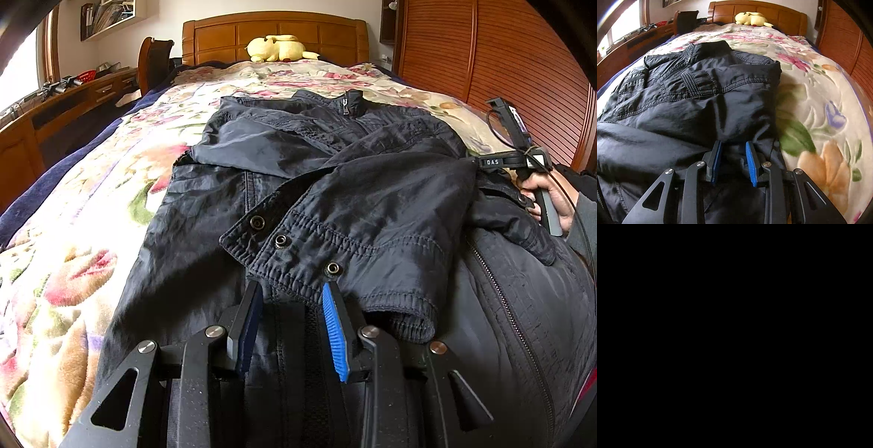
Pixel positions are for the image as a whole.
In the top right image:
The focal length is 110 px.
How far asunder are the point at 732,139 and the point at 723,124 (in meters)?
0.020

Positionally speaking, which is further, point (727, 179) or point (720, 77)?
point (720, 77)

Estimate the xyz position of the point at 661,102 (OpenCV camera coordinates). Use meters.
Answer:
(-0.100, -0.019, 0.119)

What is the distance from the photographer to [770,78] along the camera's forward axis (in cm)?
13.9

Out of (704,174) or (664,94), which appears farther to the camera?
(664,94)

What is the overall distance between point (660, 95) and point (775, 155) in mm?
166

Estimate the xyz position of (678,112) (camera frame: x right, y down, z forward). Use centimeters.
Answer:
(-6.9, -0.6, 11.8)

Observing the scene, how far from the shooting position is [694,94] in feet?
0.443

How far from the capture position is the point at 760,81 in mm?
133

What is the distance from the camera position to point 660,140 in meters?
0.106

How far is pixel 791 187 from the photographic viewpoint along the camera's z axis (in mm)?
55

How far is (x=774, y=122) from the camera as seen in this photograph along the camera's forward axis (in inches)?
4.77

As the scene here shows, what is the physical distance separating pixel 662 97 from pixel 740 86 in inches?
4.37

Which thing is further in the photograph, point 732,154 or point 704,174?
point 732,154

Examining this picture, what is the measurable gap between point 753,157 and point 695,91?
0.111 meters

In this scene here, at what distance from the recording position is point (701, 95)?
5.36 inches

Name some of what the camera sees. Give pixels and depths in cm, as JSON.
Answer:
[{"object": "jacket", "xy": [683, 103], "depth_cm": 12.5}]

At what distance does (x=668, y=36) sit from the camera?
1.024 metres
